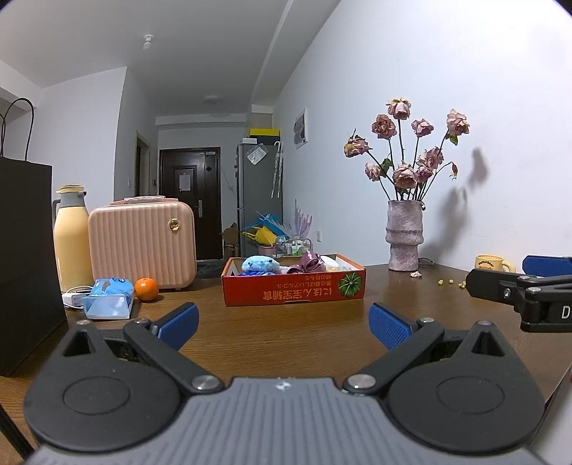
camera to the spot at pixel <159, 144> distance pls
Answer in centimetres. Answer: The depth is 439.2 centimetres.
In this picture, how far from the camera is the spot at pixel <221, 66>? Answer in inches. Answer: It's about 106.6 inches away.
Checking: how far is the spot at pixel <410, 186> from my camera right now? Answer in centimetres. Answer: The spot at pixel <410, 186> sits about 68.8 centimetres away.
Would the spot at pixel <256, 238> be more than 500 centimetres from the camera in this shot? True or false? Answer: false
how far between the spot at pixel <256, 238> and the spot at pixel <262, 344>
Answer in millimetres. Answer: Roughly 2583 millimetres in a straight line.
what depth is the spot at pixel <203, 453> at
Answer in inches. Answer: It's roughly 1.4 inches from the lens.
